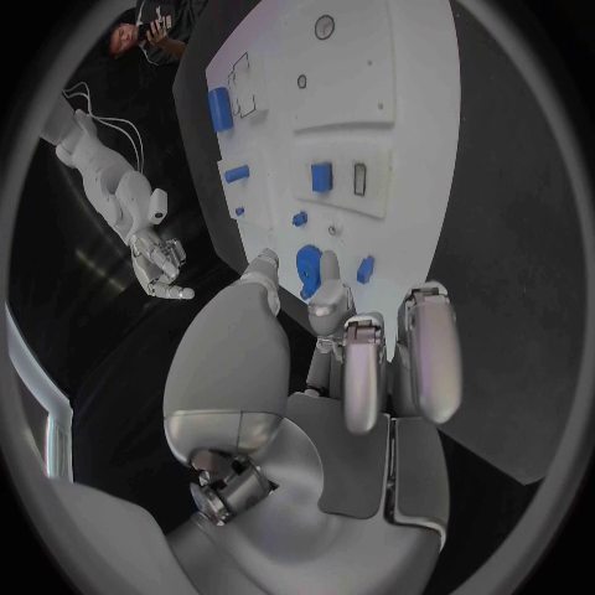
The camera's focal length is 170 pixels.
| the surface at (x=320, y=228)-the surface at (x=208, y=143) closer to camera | The surface at (x=320, y=228) |
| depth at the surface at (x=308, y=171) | 16.5 cm |
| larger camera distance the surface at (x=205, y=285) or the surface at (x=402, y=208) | The surface at (x=205, y=285) |
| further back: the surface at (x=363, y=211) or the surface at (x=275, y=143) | The surface at (x=275, y=143) |
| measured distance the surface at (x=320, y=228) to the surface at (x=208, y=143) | 32.9 cm |
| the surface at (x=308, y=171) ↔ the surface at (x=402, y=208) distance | 10.2 cm |
